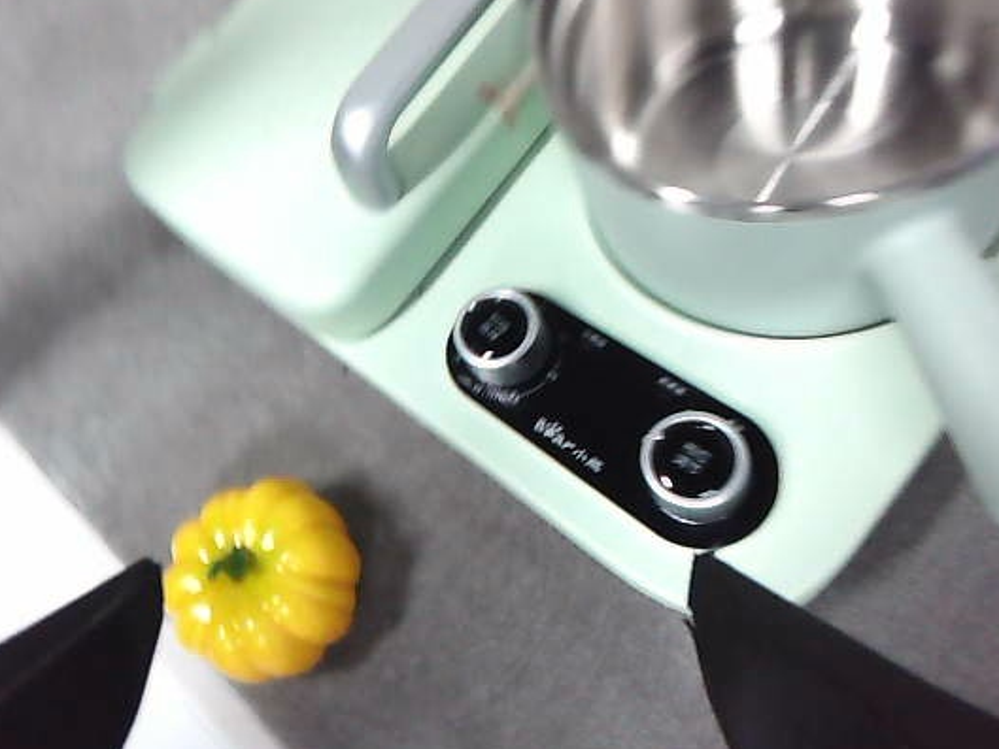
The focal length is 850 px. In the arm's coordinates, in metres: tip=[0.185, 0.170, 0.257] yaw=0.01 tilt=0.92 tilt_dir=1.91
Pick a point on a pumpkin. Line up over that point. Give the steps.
Pumpkin: at (261, 578)
Spot straight below the gripper: (665, 732)
Error right in the picture ≈ -0.139 m
Error up in the picture ≈ 0.054 m
Picture right, in the arm's axes = (cos(yaw), sin(yaw)) = (cos(0.01), sin(0.01)) = (1.000, 0.010)
Picture up, in the arm's axes = (-sin(yaw), cos(yaw)) = (-0.010, 1.000)
Move = error right × picture right + error up × picture up = -0.139 × (1.000, 0.010) + 0.054 × (-0.010, 1.000) = (-0.140, 0.053) m
Target = tip + move = (0.185, 0.170) + (-0.140, 0.053) = (0.045, 0.223) m
Length of the move = √((-0.140)² + 0.053²) = 0.150 m
Lined up to begin with (within 0.02 m)? 0.150 ≥ 0.02, so no
